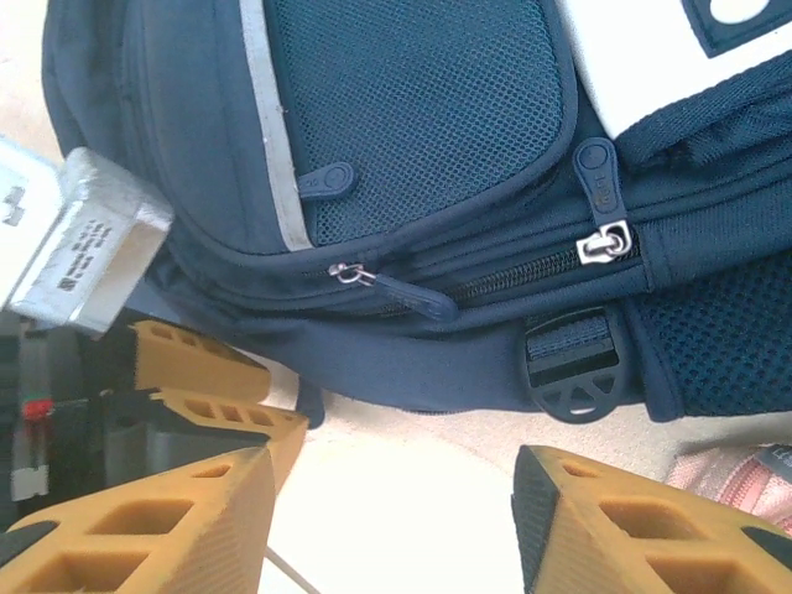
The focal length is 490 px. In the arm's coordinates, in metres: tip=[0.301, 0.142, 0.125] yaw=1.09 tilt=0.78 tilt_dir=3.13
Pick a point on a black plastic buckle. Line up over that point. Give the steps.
Black plastic buckle: at (572, 364)
Spot straight below the gripper: (513, 434)
Offset right in the picture ≈ 0.028 m
Offset up in the picture ≈ 0.025 m
Picture right, in the arm's axes = (cos(yaw), sin(yaw)) = (cos(1.09), sin(1.09)) = (0.462, 0.887)
Picture up, in the arm's axes = (-sin(yaw), cos(yaw)) = (-0.887, 0.462)
Move = offset right · picture right + offset up · picture up = 0.028 · (0.462, 0.887) + 0.025 · (-0.887, 0.462) = (-0.009, 0.036) m
Target = tip + move = (0.301, 0.142) + (-0.009, 0.036) = (0.292, 0.178) m
Length of the move = √((-0.009)² + 0.036²) = 0.037 m
Lined up before moving (within 0.02 m)? 0.037 ≥ 0.02, so no
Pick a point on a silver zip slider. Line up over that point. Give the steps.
Silver zip slider: at (603, 241)
Spot straight below the gripper: (513, 434)
Offset right in the picture ≈ 0.040 m
Offset up in the picture ≈ 0.060 m
Picture right, in the arm's axes = (cos(yaw), sin(yaw)) = (cos(1.09), sin(1.09)) = (0.462, 0.887)
Picture up, in the arm's axes = (-sin(yaw), cos(yaw)) = (-0.887, 0.462)
Move = offset right · picture right + offset up · picture up = 0.040 · (0.462, 0.887) + 0.060 · (-0.887, 0.462) = (-0.035, 0.063) m
Target = tip + move = (0.301, 0.142) + (-0.035, 0.063) = (0.266, 0.205) m
Length of the move = √((-0.035)² + 0.063²) = 0.072 m
Lined up before moving (within 0.02 m)? 0.072 ≥ 0.02, so no
